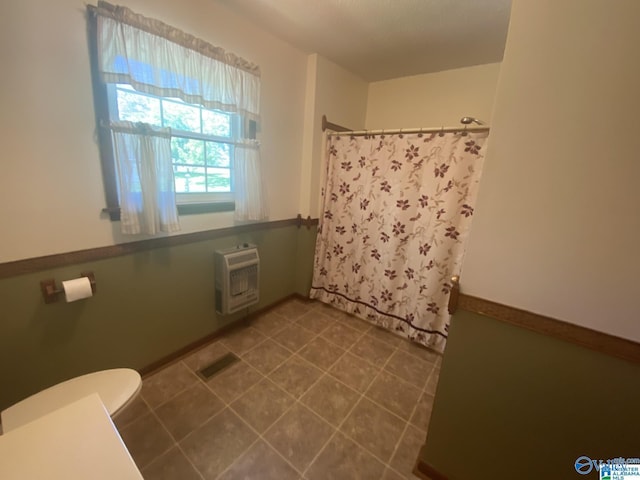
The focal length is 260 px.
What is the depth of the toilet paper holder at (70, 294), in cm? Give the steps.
Edges: (42, 294), (95, 284)
Physical size ~ 26.1 cm
Size in pixels = sqrt((95 - 42)**2 + (294 - 284)**2) = 54 px
Distance from the camera = focal length * physical size / size in pixels = 260 * 26.1 / 54 = 125.7 cm
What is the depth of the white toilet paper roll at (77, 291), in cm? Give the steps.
Edges: (64, 292), (91, 286)
Physical size ~ 13.7 cm
Size in pixels = sqrt((91 - 64)**2 + (292 - 286)**2) = 28 px
Distance from the camera = focal length * physical size / size in pixels = 260 * 13.7 / 28 = 127.2 cm
